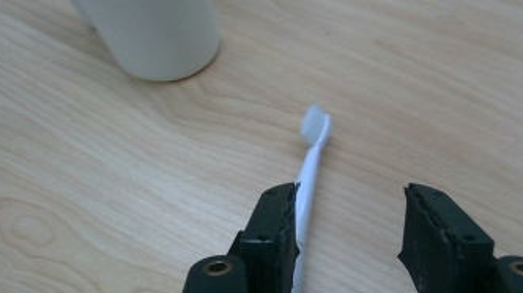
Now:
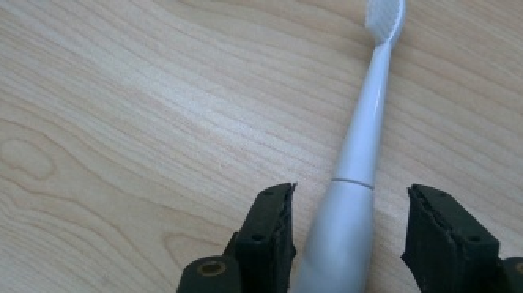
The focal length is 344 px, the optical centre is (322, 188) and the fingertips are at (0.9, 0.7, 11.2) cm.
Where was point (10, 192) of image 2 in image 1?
[12, 257]
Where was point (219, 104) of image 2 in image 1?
[193, 190]
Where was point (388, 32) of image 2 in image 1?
[317, 138]
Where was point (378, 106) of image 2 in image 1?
[311, 187]
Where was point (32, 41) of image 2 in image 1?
[60, 148]
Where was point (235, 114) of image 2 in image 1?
[205, 197]
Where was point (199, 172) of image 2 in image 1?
[171, 240]
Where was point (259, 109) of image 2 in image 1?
[223, 193]
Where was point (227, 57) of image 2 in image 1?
[203, 157]
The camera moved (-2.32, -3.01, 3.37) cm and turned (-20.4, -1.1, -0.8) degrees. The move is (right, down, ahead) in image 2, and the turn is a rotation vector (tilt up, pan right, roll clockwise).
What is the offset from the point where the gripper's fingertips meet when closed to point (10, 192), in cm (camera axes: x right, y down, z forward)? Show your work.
Same point in image 1: (12, 257)
Lens distortion: small
With the camera's turn undone = (12, 257) rotated by (20.4, 1.1, 0.8) degrees = (25, 129)
Disparity in y = 129 − 192 = -63 px
Pixels from centre = 129 − 188 = -59 px
Depth = (focal length × move down − pixels from centre × move ahead) ÷ disparity = (344 × (-3.01) − (-59) × 3.37) ÷ (-63) = (-1035.44 − (-198.83)) ÷ (-63) = -836.61 ÷ (-63) = 13.3 cm
Right of the camera = (x − centre x) × depth ÷ focal length = (10 − 322) × 13.3 ÷ 344 = -12.1 cm
Down from the camera = (y − centre y) × depth ÷ focal length = (192 − 188) × 13.3 ÷ 344 = 0.2 cm
From the fingertips = (right, down, depth) − fingertips = (-12.1, 0.2, 13.3) − (0.9, 0.7, 11.2) = (-13.0, -0.5, 2.1) cm
Would closing now pinch that exact spot? no
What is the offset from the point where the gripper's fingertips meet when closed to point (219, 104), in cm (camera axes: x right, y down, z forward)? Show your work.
Same point in image 1: (193, 190)
Lens distortion: small
With the camera's turn undone = (193, 190) rotated by (20.4, 1.1, 0.8) degrees = (193, 61)
Disparity in y = 61 − 104 = -43 px
Pixels from centre = 61 − 188 = -127 px
Depth = (focal length × move down − pixels from centre × move ahead) ÷ disparity = (344 × (-3.01) − (-127) × 3.37) ÷ (-43) = (-1035.44 − (-427.99)) ÷ (-43) = -607.45 ÷ (-43) = 14.1 cm
Right of the camera = (x − centre x) × depth ÷ focal length = (219 − 322) × 14.1 ÷ 344 = -4.2 cm
Down from the camera = (y − centre y) × depth ÷ focal length = (104 − 188) × 14.1 ÷ 344 = -3.4 cm
From the fingertips = (right, down, depth) − fingertips = (-4.2, -3.4, 14.1) − (0.9, 0.7, 11.2) = (-5.1, -4.1, 2.9) cm
Would closing now pinch that exact spot? no
